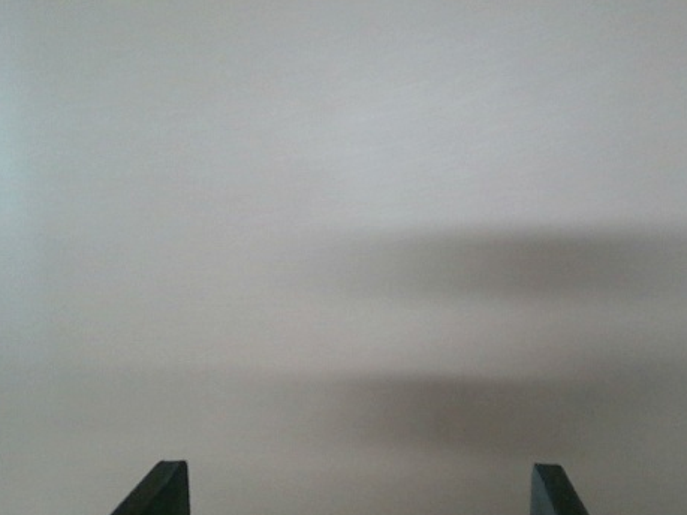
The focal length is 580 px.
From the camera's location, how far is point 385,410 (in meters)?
0.29

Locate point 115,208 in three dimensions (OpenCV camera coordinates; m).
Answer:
(-0.117, -0.025, 0.311)

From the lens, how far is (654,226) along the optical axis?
9.72 inches

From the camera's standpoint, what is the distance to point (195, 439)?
0.32 m

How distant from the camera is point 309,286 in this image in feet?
0.95

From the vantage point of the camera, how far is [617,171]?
248 mm

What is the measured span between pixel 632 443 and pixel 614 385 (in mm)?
30

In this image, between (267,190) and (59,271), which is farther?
(59,271)

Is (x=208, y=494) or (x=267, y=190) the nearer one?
(x=267, y=190)

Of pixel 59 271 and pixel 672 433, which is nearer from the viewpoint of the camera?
pixel 672 433

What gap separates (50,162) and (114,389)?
4.93 inches

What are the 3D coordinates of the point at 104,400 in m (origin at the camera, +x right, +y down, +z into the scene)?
(-0.130, 0.078, 0.329)

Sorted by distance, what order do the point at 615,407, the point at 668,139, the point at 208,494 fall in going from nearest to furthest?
1. the point at 668,139
2. the point at 615,407
3. the point at 208,494

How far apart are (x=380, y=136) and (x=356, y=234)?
0.05 m

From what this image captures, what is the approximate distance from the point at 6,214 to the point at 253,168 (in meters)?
0.14

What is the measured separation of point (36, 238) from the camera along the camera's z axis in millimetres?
325

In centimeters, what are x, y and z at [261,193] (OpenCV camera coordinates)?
(-4.0, -3.1, 29.0)

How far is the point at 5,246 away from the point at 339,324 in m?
0.19

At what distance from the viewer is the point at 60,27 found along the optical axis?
0.997ft

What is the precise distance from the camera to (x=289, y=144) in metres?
0.28

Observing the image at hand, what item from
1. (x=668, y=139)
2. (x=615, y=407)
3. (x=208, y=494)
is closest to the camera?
(x=668, y=139)

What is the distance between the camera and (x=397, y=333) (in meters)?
0.28

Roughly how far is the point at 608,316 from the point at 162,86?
0.794 ft
